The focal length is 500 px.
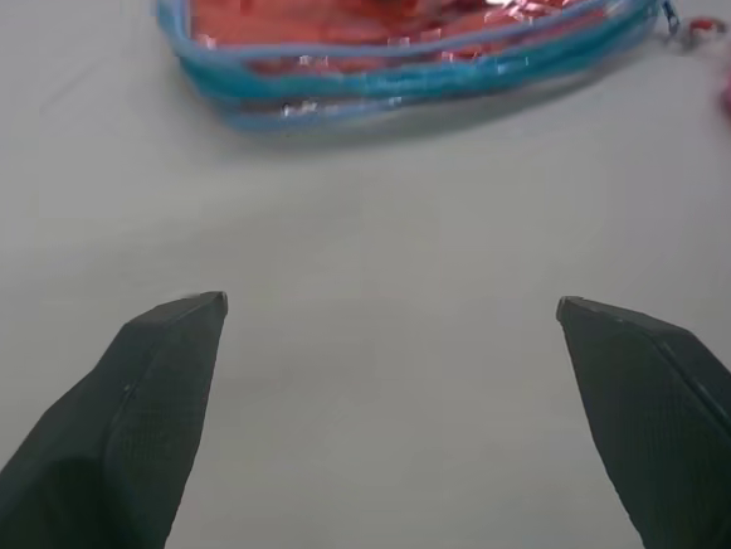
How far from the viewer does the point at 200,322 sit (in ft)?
0.285

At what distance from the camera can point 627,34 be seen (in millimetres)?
259

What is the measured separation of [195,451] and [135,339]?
2.5 centimetres

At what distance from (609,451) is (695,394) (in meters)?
0.022

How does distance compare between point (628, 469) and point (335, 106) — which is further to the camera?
point (335, 106)

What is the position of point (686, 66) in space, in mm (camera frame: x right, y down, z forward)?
(163, -106, 252)

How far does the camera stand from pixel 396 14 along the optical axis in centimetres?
25.0

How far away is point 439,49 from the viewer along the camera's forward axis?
0.765 ft

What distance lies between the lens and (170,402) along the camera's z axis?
0.071 meters

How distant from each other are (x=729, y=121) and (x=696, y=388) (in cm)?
23.5

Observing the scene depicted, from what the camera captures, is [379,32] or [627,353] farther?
[379,32]

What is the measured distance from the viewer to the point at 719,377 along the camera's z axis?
6.5cm

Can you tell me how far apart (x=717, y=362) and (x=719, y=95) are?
23.9 centimetres

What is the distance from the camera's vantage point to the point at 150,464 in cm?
6.5

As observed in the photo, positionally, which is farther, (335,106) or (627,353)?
(335,106)

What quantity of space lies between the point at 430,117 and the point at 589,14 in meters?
0.094

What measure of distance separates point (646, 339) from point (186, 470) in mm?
74

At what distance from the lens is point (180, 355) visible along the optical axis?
76 mm

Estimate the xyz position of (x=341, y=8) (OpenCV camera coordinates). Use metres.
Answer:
(-0.012, -0.135, 0.251)

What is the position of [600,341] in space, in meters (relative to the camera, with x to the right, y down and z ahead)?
(0.041, 0.012, 0.086)

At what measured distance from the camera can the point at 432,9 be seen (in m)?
0.252
